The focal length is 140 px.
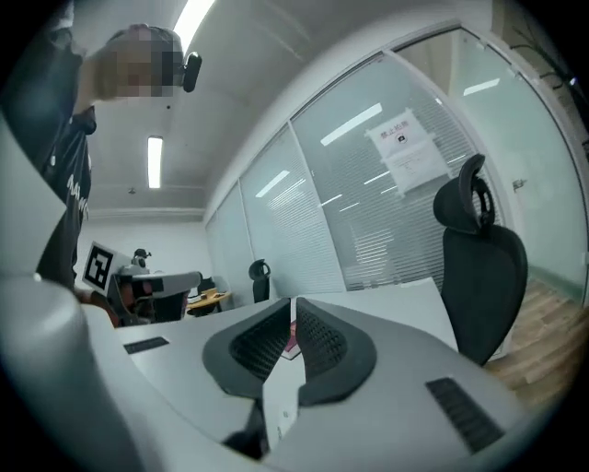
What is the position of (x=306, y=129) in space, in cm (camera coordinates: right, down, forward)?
(9.3, -89.6, 106.6)

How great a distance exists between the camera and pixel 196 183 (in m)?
3.194

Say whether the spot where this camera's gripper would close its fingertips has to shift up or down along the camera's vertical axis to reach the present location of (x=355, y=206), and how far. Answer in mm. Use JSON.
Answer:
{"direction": "up", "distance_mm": 213}

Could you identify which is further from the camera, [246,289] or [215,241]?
[215,241]

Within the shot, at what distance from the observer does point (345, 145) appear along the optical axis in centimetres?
85.7

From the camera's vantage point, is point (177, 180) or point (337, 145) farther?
point (177, 180)

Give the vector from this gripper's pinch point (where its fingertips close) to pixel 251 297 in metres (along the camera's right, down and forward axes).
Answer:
(-0.608, 0.871, 1.704)

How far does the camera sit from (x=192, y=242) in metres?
3.102

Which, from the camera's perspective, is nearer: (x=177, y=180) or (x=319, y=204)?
(x=319, y=204)

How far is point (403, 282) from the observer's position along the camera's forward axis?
0.675m

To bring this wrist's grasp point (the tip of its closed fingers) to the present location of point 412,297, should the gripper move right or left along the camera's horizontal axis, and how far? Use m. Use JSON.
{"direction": "right", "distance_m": 0.544}

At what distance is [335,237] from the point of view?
0.969 meters

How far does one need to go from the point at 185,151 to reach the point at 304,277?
330.6cm

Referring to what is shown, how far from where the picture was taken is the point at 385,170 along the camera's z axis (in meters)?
0.710

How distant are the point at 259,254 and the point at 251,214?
19.99 inches

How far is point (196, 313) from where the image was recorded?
6.932 ft

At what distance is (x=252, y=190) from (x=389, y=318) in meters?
1.734

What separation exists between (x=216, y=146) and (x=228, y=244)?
2066mm

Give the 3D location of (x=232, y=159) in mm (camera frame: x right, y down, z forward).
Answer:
(-1042, -1200, 2043)

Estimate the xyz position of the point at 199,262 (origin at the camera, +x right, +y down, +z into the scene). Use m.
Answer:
(-2.393, 0.763, 3.033)

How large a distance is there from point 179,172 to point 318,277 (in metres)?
3.812

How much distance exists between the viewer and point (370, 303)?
2.014 feet

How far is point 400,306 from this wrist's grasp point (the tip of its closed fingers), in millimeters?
647

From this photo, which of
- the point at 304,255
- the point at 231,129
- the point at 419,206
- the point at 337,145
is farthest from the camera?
the point at 231,129

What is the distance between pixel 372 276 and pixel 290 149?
1.248 meters

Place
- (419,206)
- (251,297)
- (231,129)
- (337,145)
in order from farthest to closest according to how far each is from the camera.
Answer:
(231,129) → (251,297) → (337,145) → (419,206)

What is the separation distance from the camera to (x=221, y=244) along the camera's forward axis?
2.486 metres
